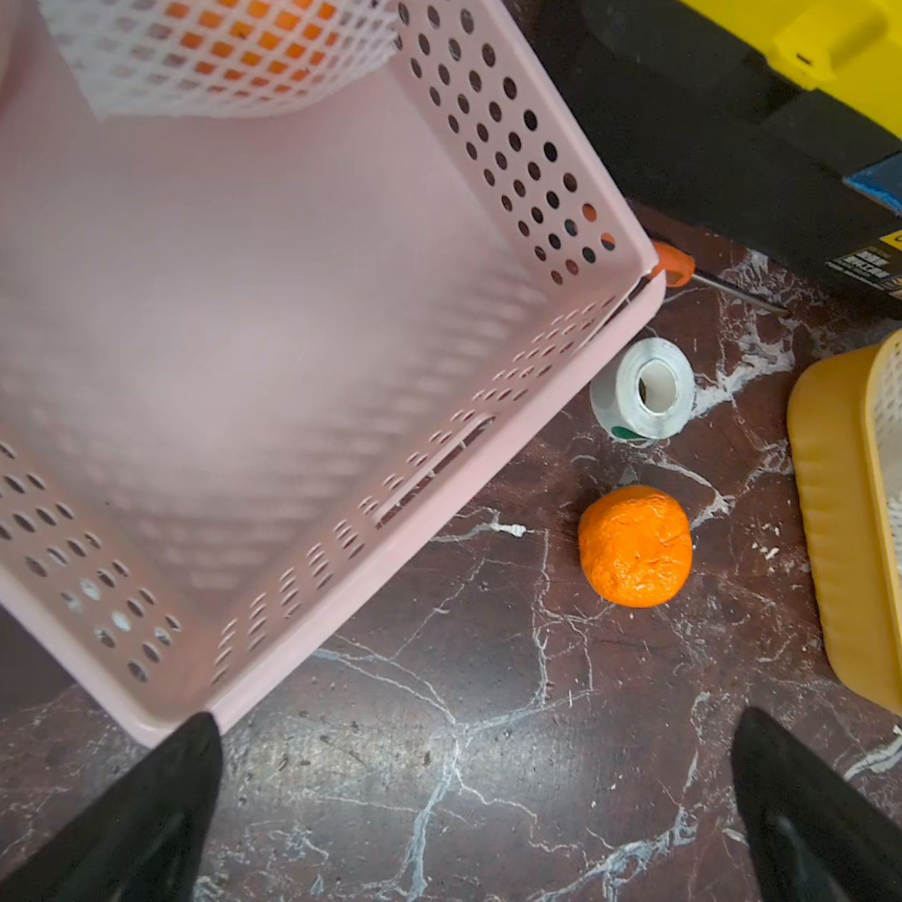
| required lateral move for the yellow plastic tub @ 833,438 | Right. |
| side offset the pink basket @ 182,355 | Left 0.134 m. |
| TCP vertical move in camera frame for the pink basket @ 182,355 | Up. |
